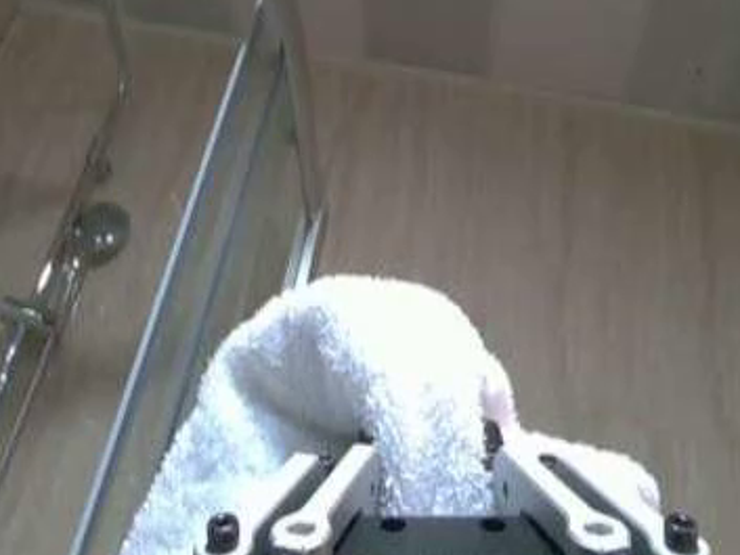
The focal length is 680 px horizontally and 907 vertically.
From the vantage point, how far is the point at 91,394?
4.326 feet

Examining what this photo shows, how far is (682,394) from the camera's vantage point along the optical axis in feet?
4.079

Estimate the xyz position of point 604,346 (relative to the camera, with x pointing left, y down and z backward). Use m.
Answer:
(-0.444, 0.096, -1.282)

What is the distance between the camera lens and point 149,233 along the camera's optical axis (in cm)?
144.5

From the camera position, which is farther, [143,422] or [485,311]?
[485,311]

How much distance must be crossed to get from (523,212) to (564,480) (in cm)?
125.4

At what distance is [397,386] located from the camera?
0.218 metres

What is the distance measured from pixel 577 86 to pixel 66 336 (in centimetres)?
111.7

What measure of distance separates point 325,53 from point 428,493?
140.7 cm

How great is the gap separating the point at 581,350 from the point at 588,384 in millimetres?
51

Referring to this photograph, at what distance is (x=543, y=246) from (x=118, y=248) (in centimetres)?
87.3

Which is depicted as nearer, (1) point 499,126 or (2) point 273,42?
(2) point 273,42

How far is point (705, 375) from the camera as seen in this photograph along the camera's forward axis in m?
1.255

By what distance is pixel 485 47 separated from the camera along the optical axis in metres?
1.428

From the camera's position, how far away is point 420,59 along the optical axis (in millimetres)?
1491

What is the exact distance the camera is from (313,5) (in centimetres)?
143.8

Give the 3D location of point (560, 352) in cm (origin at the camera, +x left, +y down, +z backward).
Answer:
(-35.9, 10.4, -128.0)

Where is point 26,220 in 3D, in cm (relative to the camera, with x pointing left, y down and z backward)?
(72.7, -9.2, -146.4)

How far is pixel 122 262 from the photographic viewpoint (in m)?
1.420

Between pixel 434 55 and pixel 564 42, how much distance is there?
0.910 ft
